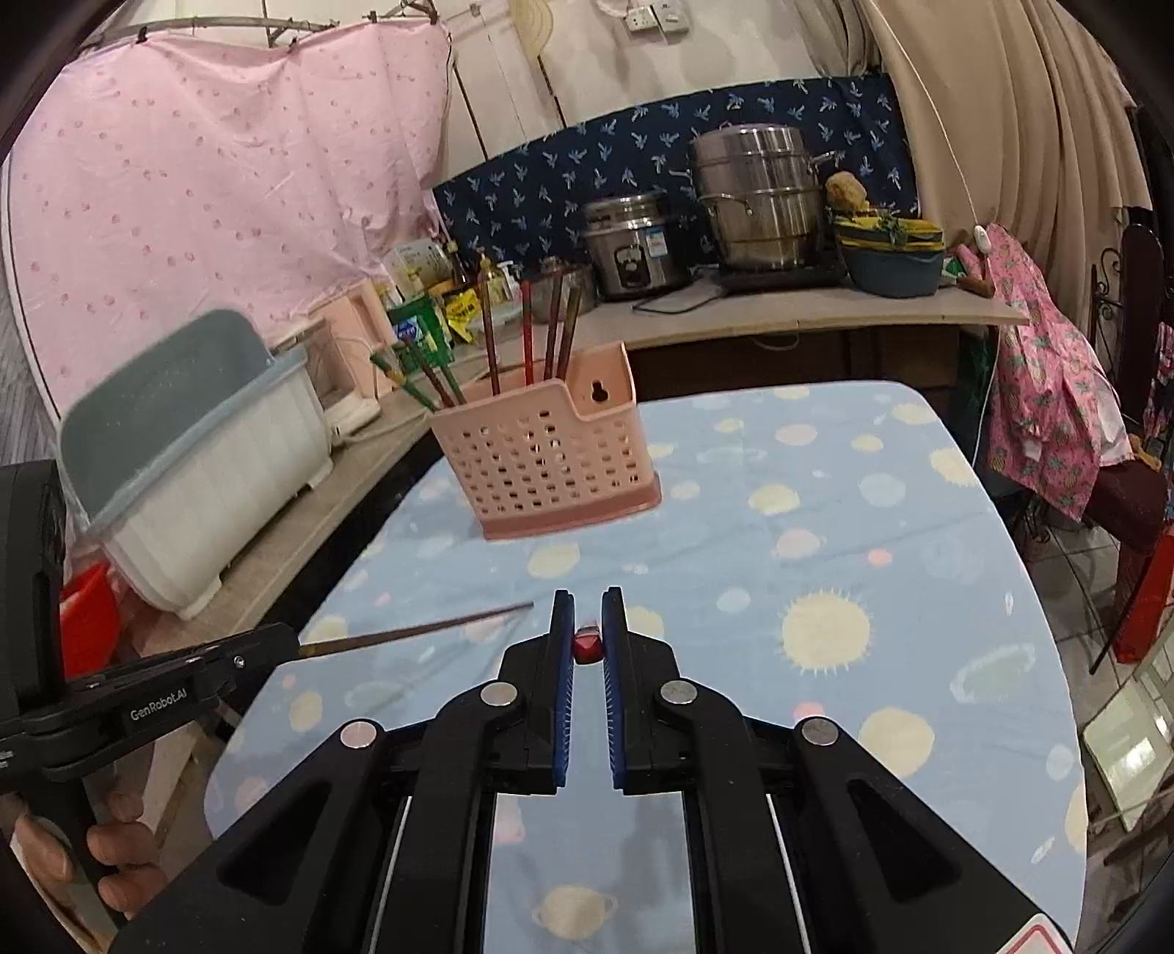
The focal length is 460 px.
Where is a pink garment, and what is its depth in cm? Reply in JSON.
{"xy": [315, 164], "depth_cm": 76.6}
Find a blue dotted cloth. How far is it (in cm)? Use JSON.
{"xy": [825, 558], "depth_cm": 30.8}
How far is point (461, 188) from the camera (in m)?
1.168
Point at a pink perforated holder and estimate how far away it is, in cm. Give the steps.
Position in the image: (552, 455)
Opposite edges: (454, 471), (642, 423)
Apparent span = √((642 - 454)² + (471 - 423)²) = 194 px
True span ≈ 18.1 cm
Depth = focal length · true span / apparent span = 460 · 18.1 / 194 = 42.9 cm
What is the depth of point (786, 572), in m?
0.311
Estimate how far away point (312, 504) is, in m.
0.530
